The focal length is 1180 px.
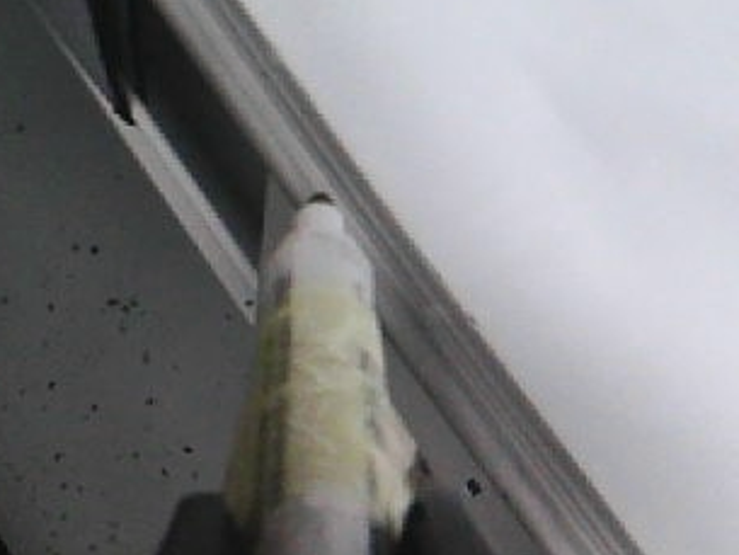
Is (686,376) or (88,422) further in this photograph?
(88,422)

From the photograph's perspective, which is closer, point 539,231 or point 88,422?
point 539,231

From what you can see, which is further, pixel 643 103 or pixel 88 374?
pixel 88 374

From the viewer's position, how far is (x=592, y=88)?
0.244 meters

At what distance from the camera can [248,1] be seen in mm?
289

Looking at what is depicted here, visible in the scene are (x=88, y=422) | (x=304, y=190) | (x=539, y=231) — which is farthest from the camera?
(x=88, y=422)

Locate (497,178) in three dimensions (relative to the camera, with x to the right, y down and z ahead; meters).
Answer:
(0.028, -0.022, 0.261)

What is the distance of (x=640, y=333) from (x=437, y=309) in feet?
0.161

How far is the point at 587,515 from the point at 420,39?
0.368 feet

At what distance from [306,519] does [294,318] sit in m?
0.038

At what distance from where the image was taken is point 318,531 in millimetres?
102

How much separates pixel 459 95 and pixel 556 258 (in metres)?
0.042

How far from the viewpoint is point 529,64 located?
0.824 ft

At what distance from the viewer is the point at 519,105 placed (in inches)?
10.01

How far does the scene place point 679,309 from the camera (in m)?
0.245

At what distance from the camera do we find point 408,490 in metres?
0.116

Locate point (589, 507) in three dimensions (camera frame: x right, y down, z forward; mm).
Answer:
(49, 51, 267)

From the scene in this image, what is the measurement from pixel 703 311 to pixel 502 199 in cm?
4.9

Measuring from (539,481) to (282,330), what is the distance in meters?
0.149

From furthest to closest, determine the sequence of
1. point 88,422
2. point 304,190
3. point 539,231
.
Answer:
1. point 88,422
2. point 304,190
3. point 539,231

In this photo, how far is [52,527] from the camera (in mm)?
1055

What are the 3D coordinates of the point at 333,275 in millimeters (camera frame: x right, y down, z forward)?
(-5, 0, 146)

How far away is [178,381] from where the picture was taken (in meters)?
1.103
